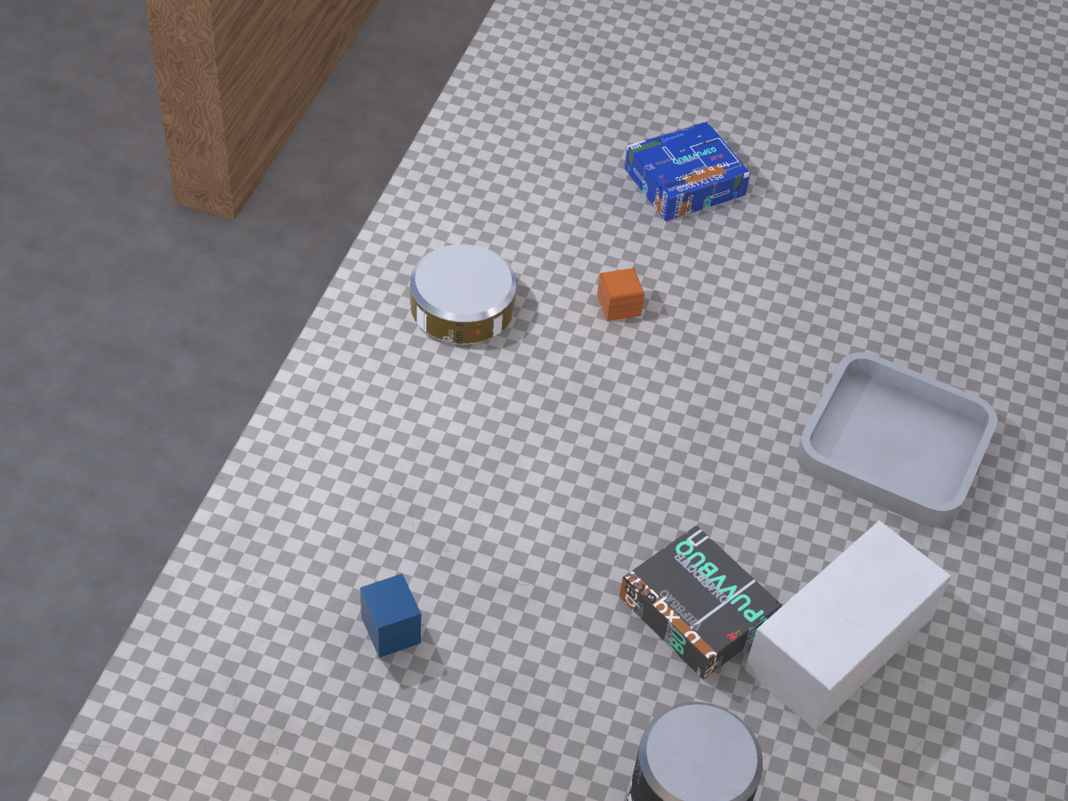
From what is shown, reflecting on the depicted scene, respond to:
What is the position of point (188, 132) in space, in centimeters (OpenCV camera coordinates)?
(-48.1, -37.3, 231.3)

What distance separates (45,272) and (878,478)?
1455 millimetres

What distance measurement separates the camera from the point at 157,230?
2.402 metres

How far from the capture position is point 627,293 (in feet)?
4.371

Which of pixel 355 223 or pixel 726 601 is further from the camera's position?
pixel 355 223

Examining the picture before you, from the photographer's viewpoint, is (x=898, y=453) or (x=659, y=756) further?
(x=898, y=453)

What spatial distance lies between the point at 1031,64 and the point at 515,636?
0.820m

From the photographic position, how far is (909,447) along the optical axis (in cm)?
128.2

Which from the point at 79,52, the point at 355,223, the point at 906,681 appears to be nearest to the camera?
the point at 906,681

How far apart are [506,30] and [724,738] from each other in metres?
0.822

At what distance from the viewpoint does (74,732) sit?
3.577 ft

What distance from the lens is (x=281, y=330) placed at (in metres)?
2.294

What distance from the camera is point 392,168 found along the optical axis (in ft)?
8.249

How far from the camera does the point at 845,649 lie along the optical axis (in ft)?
3.614

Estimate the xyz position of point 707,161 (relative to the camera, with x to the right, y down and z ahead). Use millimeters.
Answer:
(150, -207, 1439)

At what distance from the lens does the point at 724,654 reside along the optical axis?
1.139m

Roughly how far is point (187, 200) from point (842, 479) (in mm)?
1430
